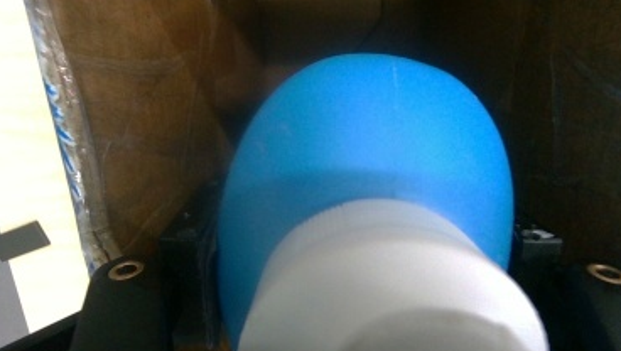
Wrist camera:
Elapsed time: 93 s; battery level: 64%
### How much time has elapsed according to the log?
93 seconds

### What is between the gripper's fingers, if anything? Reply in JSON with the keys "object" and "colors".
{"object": "rounded bottle-like object", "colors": ["blue", "white"]}

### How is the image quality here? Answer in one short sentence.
The image is somewhat soft and grainy, with a dark background and a bright strip at the left.

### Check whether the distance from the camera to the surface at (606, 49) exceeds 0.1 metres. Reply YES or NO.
NO.

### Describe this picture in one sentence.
A blue, rounded bottle-like object with a white end sits between two black gripper fingers, with a dark brown, box-like interior behind it.

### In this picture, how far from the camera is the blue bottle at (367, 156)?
The blue bottle at (367, 156) sits about 0.077 metres away.

